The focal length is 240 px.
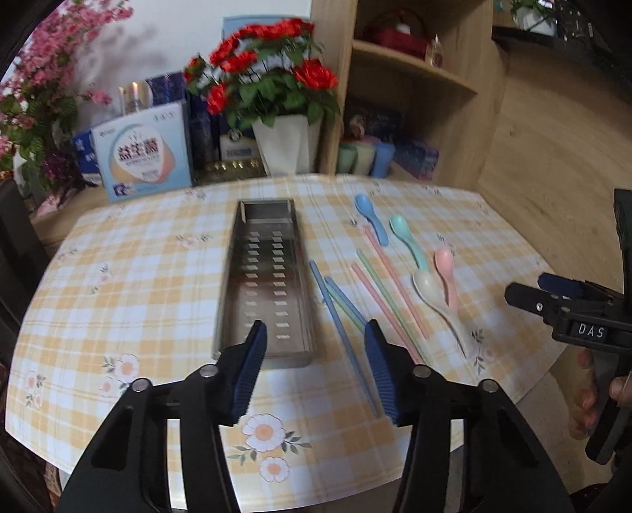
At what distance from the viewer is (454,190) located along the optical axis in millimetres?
652

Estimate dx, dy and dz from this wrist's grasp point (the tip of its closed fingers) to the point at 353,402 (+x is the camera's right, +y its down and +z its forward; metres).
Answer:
(0.039, 0.104, 0.080)

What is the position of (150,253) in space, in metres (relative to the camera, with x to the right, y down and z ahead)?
(-0.272, -0.016, 0.338)

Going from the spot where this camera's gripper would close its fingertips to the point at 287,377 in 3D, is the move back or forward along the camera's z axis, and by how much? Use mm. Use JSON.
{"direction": "forward", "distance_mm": 96}

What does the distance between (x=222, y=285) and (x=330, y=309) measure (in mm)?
132

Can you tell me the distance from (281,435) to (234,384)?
160mm

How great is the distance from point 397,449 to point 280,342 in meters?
0.171

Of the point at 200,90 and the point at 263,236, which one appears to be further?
the point at 200,90

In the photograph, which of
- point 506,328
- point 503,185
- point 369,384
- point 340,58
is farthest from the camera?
point 503,185

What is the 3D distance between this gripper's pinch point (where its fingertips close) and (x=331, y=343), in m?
0.143

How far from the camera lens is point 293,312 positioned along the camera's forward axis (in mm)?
287

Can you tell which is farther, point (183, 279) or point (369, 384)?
point (183, 279)

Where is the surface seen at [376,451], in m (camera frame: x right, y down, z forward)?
(0.058, 0.177, 0.172)

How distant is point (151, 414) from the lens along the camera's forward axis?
54mm

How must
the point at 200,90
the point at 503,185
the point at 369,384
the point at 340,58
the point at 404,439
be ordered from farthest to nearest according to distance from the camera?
1. the point at 503,185
2. the point at 200,90
3. the point at 340,58
4. the point at 369,384
5. the point at 404,439

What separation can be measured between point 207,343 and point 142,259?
20.6 cm

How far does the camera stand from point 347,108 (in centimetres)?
63.2

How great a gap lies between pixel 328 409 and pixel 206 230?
340 millimetres

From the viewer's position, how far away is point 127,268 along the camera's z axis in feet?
1.007

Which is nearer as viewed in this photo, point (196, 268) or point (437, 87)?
point (196, 268)

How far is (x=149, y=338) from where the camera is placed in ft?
0.763

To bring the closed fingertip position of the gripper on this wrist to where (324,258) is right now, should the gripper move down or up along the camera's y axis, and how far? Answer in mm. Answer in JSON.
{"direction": "up", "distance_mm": 41}

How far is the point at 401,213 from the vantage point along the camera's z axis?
498 millimetres

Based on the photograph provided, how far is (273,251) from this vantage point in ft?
1.199

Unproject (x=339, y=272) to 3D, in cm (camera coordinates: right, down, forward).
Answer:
(3.5, 1.4, 34.6)

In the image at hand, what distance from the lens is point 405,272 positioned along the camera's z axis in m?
0.359

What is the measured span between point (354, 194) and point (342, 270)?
0.257 m
